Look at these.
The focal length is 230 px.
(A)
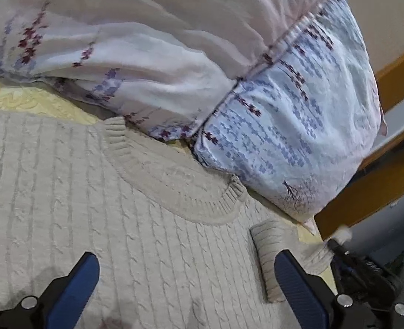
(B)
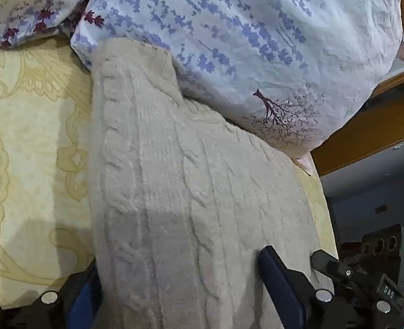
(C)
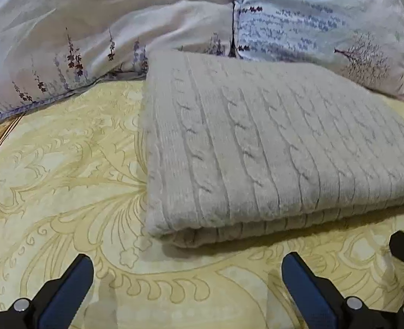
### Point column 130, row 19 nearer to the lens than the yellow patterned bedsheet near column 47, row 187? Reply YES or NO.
NO

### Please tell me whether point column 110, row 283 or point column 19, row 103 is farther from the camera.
The more distant is point column 19, row 103.

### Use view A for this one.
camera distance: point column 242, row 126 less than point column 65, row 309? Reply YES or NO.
NO

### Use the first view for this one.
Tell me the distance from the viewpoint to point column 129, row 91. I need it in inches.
8.0 in.

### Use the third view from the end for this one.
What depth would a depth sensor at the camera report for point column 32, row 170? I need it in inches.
I'd say 5.1 in.

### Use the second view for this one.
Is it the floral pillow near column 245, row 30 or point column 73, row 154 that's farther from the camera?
The floral pillow near column 245, row 30, by depth.

